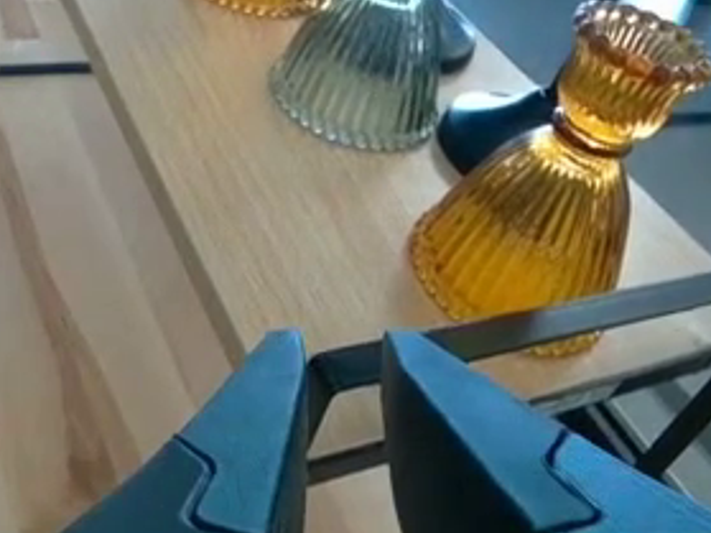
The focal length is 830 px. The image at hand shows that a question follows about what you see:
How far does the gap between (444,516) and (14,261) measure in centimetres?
37.3

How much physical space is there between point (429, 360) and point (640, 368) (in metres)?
0.188

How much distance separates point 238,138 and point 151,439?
0.149m

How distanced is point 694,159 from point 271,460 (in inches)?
107.43

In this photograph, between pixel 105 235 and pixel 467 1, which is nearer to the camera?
pixel 105 235

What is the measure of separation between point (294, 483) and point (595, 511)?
0.024 meters

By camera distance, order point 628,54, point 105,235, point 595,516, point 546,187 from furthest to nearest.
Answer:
1. point 105,235
2. point 546,187
3. point 628,54
4. point 595,516

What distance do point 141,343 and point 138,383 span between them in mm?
25

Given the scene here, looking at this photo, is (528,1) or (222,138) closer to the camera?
(222,138)

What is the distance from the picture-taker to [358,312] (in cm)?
24.8

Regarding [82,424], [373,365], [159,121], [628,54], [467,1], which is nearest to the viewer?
[373,365]

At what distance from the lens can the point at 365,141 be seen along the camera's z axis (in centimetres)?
30.6

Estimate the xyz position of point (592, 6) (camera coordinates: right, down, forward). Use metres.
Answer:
(0.065, -0.072, 0.231)

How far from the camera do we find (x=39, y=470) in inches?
13.15

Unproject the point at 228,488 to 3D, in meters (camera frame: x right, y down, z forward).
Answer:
(-0.010, 0.017, 0.065)

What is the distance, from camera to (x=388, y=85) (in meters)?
0.303

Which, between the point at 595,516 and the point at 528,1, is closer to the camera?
the point at 595,516

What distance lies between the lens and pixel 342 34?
0.299 m

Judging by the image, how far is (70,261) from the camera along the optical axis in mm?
418

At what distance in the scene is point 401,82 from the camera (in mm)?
305

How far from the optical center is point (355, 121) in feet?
0.997

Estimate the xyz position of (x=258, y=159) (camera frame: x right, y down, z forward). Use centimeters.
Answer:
(-3.4, -3.8, 28.6)

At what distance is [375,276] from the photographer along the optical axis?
26.1 cm
